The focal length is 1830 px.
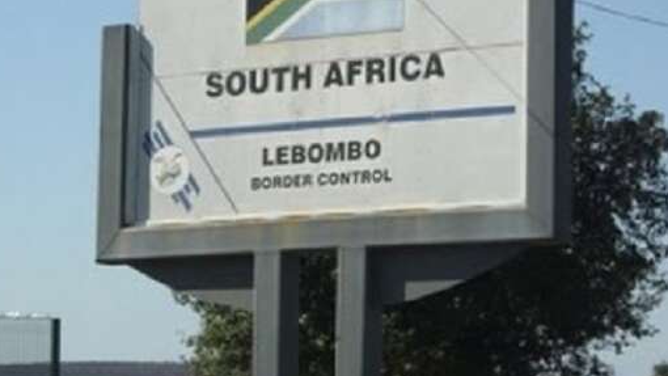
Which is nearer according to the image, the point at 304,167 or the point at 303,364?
the point at 304,167

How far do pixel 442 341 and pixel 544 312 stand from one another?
5.03ft

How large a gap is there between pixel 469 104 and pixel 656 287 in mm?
14865

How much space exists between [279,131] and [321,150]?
450 mm

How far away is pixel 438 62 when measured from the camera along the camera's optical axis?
49.0 ft

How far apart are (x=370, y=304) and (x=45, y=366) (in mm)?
5859

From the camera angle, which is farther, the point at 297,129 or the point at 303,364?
the point at 303,364

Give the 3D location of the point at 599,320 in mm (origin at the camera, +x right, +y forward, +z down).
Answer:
(3935, 27132, 1962)

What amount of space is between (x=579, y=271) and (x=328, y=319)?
3.71 meters

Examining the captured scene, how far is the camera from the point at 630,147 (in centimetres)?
2808

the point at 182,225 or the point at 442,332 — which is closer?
the point at 182,225

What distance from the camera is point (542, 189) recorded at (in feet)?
47.2

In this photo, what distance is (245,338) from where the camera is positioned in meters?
27.6

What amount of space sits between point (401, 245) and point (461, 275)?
57 cm

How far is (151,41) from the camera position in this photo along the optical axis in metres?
16.3

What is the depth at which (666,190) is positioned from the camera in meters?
28.7

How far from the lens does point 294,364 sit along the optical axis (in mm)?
15812

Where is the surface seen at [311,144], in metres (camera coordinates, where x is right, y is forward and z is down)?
(-0.19, 15.44, -0.37)

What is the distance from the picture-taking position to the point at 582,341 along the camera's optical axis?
2726 cm

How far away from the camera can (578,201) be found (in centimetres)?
2715

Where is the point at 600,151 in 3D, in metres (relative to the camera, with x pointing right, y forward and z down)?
(4.06, 27.83, -0.56)
